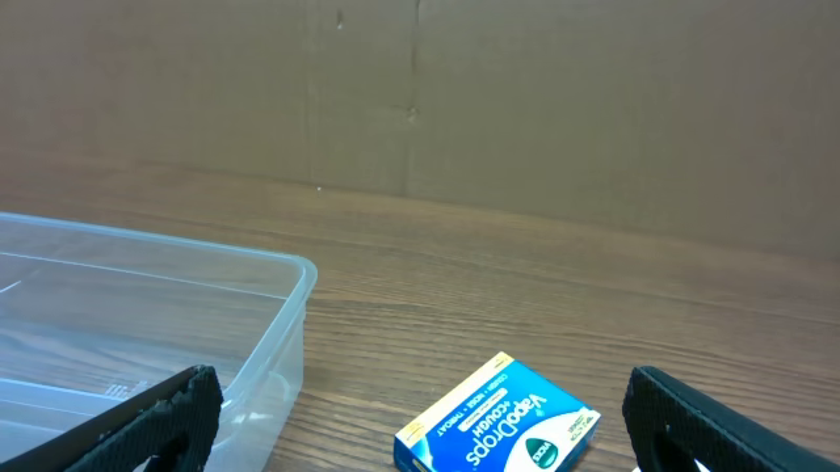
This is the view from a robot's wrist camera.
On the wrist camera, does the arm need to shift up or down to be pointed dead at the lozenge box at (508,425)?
Shift down.
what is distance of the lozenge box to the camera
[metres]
It's 0.265 meters away.
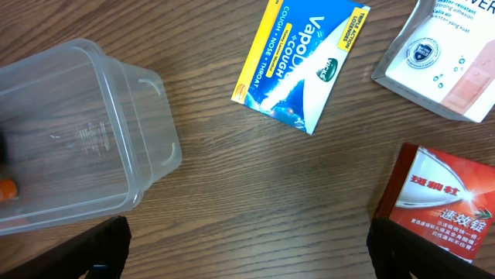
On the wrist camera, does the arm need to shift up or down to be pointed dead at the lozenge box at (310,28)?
Shift up.
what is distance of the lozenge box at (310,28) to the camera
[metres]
It's 0.207 meters away.
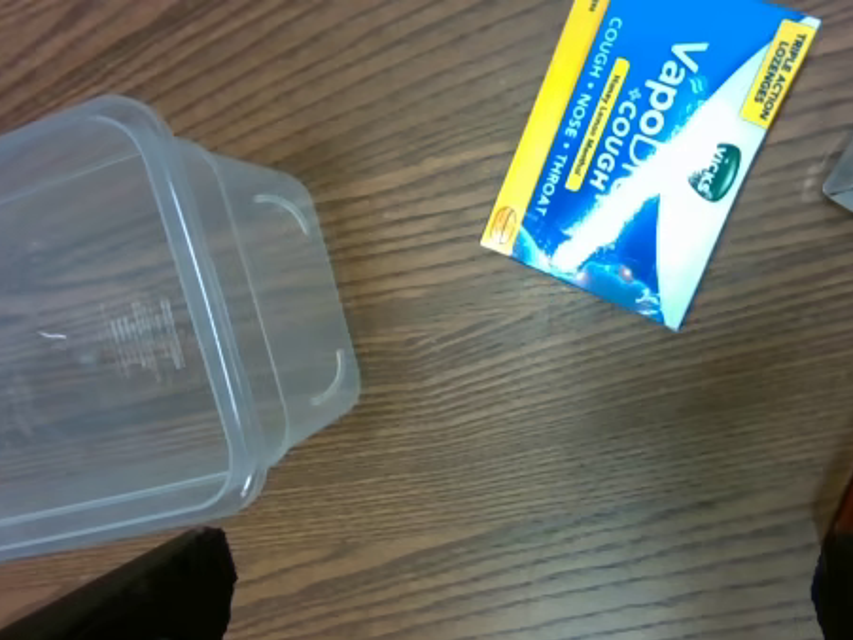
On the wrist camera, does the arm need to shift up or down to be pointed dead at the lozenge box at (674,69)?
Shift up.
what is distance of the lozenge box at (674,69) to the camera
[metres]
It's 0.208 meters away.
